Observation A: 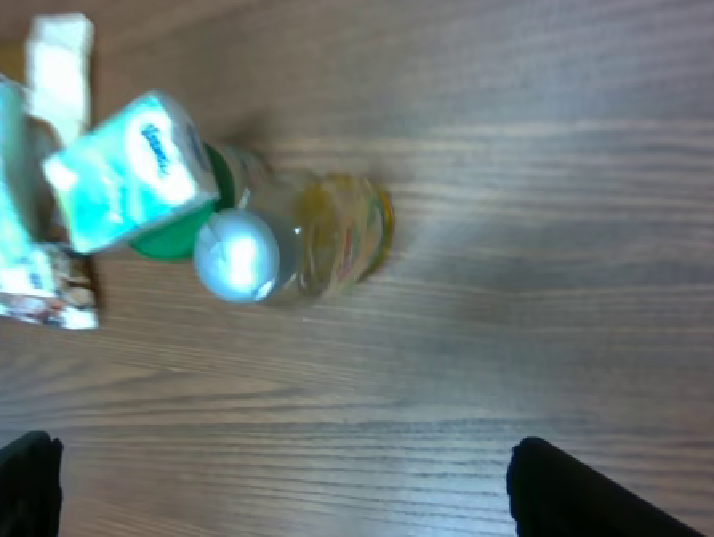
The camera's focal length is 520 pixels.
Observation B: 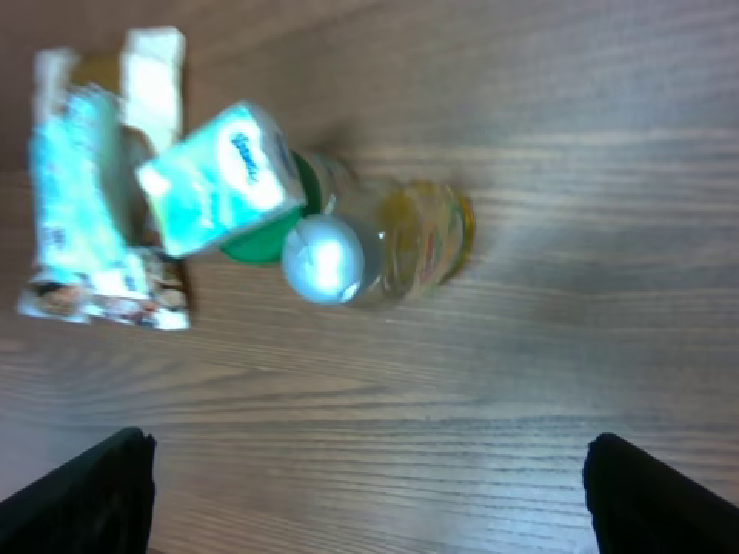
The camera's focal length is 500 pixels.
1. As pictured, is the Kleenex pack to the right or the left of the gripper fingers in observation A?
left
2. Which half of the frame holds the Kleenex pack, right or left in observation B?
left
